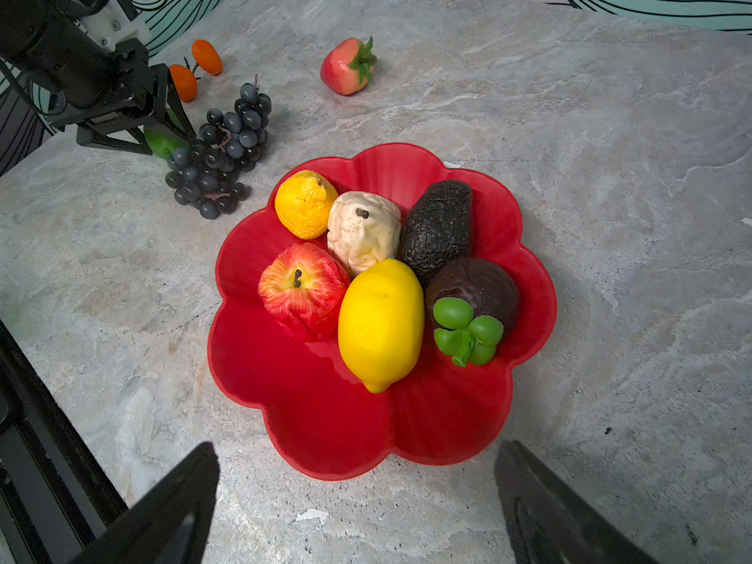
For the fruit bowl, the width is twenty-five centimetres.
